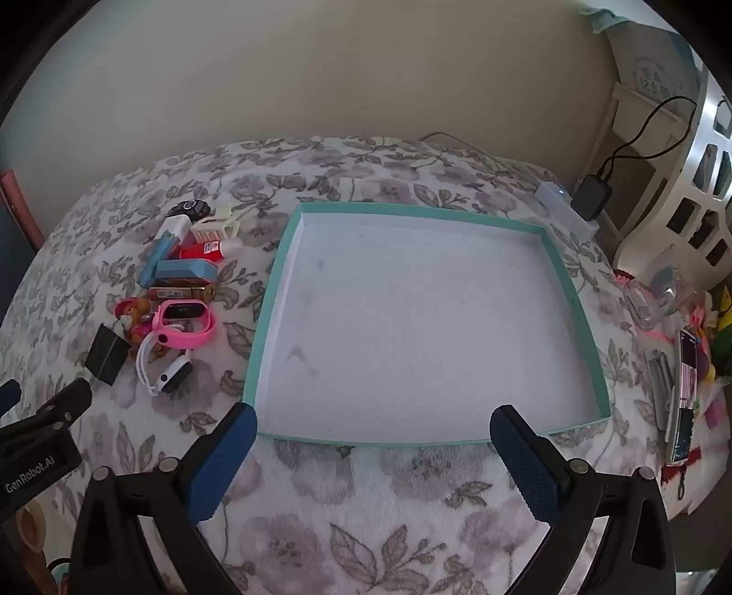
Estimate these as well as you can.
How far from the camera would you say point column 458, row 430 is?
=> Approximately 19.4cm.
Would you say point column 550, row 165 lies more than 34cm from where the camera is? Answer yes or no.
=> Yes.
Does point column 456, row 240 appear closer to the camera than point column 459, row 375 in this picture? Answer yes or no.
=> No.
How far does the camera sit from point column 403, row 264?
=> Approximately 27.4cm.
